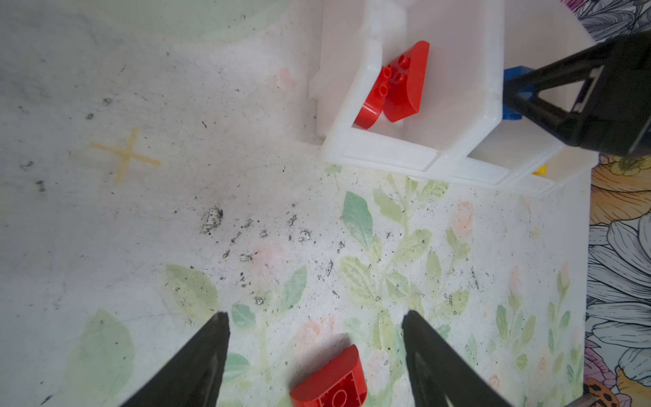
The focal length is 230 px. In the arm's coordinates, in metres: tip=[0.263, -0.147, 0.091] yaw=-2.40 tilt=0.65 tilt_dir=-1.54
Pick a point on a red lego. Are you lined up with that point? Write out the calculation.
Red lego: pixel (335, 387)
Spot straight below the gripper: (270, 271)
Error right in the picture ≈ 0.045 m
Error up in the picture ≈ -0.084 m
Picture right, in the arm's axes = (cos(yaw), sin(yaw)) = (cos(-2.40), sin(-2.40)) = (-0.737, -0.675)
Picture up, in the arm's axes = (-sin(yaw), cos(yaw)) = (0.675, -0.737)
Move = error right · picture right + error up · picture up = 0.045 · (-0.737, -0.675) + (-0.084) · (0.675, -0.737) = (-0.090, 0.032) m
New position = tip + move = (0.263, -0.147) + (-0.090, 0.032) = (0.173, -0.115) m
Length of the move = √((-0.090)² + 0.032²) = 0.096 m
Lined up (within 0.02 m)? 0.096 ≥ 0.02, so no
